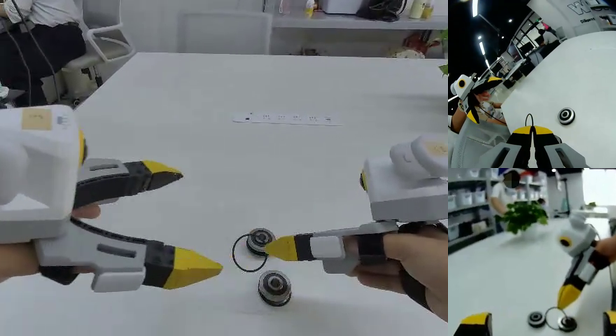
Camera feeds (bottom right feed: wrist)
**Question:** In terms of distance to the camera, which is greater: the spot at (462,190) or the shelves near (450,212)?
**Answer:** The spot at (462,190) is further.

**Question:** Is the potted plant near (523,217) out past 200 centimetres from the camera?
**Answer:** nope

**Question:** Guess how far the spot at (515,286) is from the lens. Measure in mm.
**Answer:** Estimated at 433 millimetres.

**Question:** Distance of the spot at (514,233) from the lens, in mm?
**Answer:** About 945 millimetres from the camera.

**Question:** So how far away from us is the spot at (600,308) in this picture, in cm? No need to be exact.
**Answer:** Maybe 27 centimetres.

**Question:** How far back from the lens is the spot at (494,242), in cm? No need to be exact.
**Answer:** Depth: 107 centimetres.

